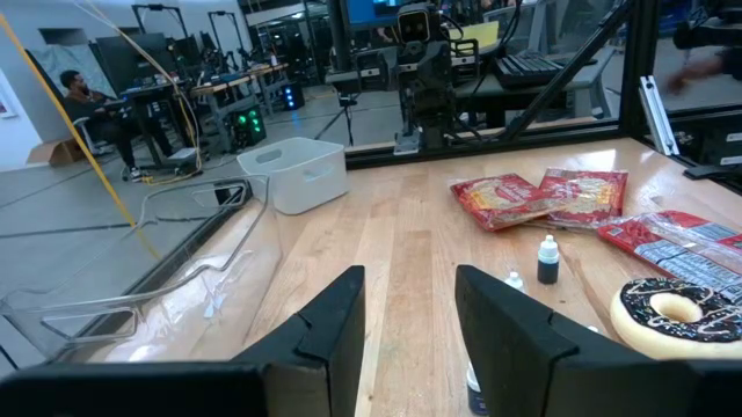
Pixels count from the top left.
In the plane perpendicular to the gripper's axis, the tool must move to align with the chocolate-iced donut at pixel (676, 320) by 212 millimeters to the right and 112 millimeters down.
Lining my fingers up with the chocolate drizzle at pixel (717, 329) takes a sideways move of 225 millimeters to the right.
The chocolate-iced donut at pixel (676, 320) sits 274 millimeters from the camera.
The gripper's remaining advance to be level with the chocolate drizzle at pixel (717, 329) is 117 millimeters.
